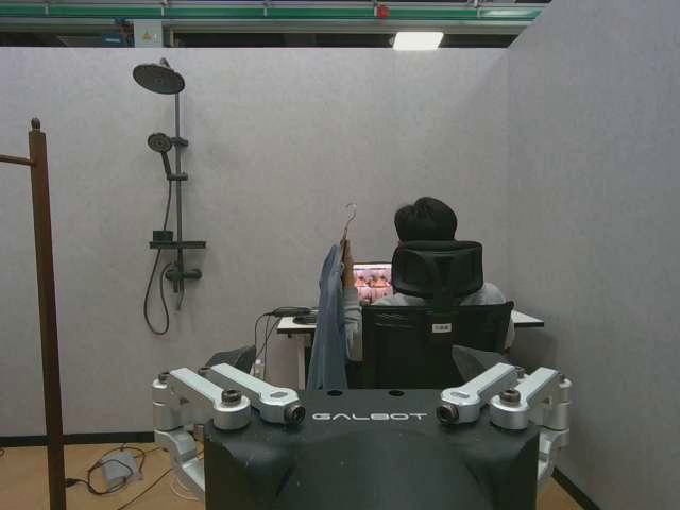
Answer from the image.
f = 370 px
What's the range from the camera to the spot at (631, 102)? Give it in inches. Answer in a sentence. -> The camera sees the spot at (631, 102) at a depth of 50.9 in.
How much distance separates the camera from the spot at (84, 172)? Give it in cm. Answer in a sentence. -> The spot at (84, 172) sits 188.1 cm from the camera.
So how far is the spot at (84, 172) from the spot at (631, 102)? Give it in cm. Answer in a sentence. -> The spot at (84, 172) and the spot at (631, 102) are 242.4 cm apart.
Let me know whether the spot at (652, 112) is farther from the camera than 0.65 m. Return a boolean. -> true
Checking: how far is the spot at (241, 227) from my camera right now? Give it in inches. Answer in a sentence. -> The spot at (241, 227) lies at roughly 77.2 in from the camera.
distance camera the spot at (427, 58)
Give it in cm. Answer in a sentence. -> From the lens, the spot at (427, 58) is about 205.8 cm away.
